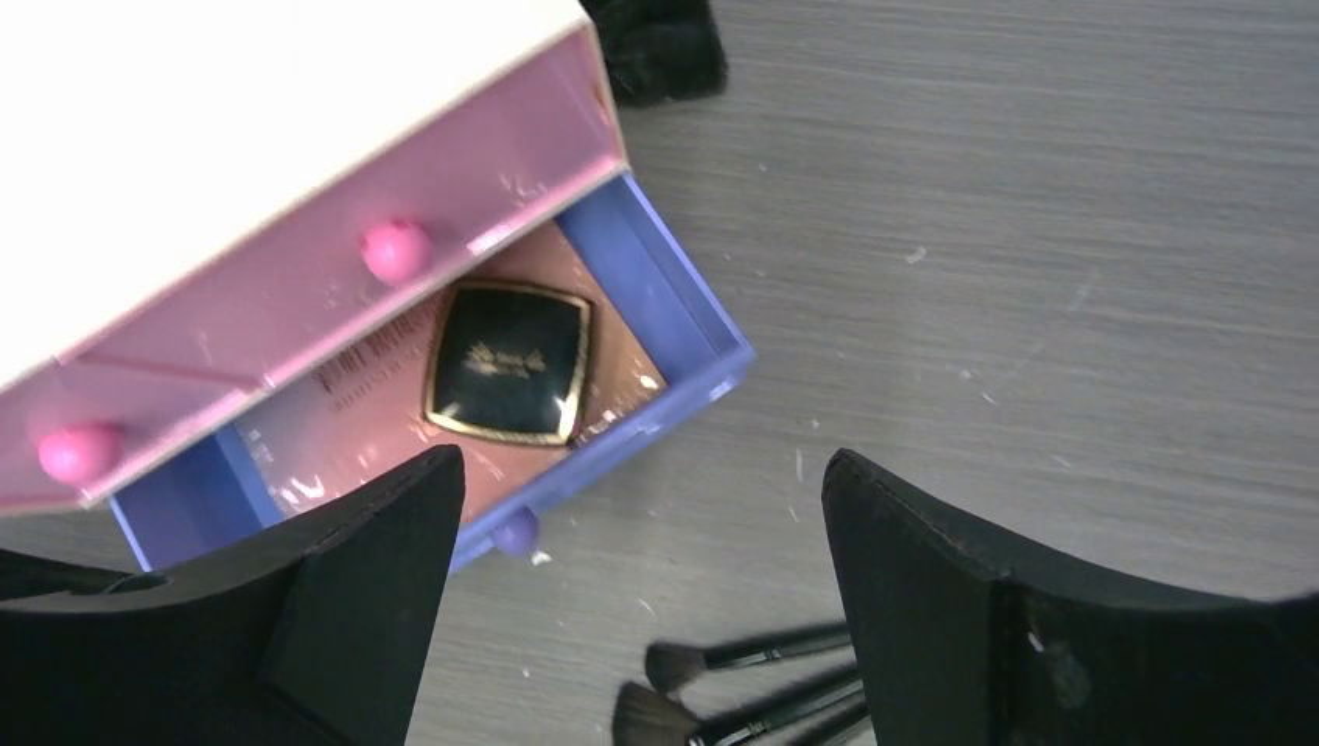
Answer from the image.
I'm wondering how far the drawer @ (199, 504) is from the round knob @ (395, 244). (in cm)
16.9 centimeters

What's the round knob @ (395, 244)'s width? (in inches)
0.7 inches

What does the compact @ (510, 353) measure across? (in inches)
2.5 inches

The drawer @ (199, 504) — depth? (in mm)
276 millimeters

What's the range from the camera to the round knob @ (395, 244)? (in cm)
19.0 centimeters

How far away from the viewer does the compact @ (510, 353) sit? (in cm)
27.0 centimeters

